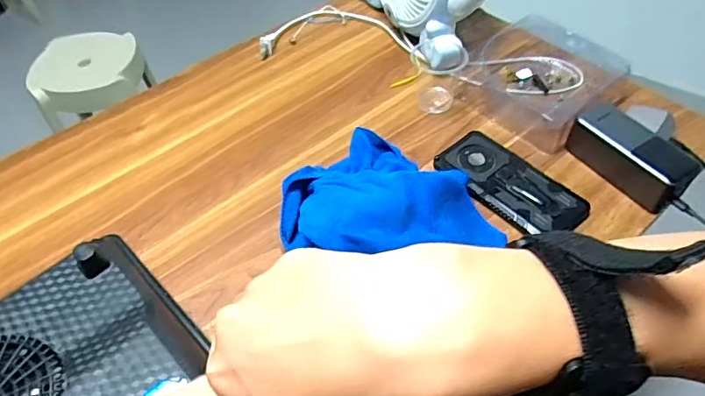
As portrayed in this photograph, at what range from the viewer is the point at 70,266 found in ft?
1.569

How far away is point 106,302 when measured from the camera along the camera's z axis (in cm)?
45.5

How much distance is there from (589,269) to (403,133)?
0.482m

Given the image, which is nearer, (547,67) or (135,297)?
(135,297)

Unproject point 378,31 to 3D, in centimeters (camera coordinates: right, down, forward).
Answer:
(4.1, -26.3, 79.0)

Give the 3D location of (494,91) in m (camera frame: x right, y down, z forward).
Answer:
(0.196, -0.148, 0.691)

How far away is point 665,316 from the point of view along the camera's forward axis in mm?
174

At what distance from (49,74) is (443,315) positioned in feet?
4.478

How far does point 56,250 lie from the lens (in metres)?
0.543

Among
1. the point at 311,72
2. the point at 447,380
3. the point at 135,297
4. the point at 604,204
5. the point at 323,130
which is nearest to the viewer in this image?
the point at 447,380

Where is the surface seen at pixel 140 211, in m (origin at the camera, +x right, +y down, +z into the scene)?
(-0.244, 0.016, 0.576)

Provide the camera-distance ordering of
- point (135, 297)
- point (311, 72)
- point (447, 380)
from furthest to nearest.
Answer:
point (311, 72) → point (135, 297) → point (447, 380)

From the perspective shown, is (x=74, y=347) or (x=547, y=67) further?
(x=547, y=67)

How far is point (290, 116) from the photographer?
2.169 feet

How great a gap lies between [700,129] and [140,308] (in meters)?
0.684

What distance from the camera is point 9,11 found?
7.421ft

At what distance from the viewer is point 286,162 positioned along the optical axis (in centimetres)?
61.3

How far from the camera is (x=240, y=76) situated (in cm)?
72.6

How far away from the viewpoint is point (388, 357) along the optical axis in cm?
16.1

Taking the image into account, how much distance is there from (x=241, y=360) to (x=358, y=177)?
33.2 centimetres

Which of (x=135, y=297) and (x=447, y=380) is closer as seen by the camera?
(x=447, y=380)

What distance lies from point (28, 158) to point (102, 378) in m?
0.380

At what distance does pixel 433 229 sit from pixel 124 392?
0.308 m
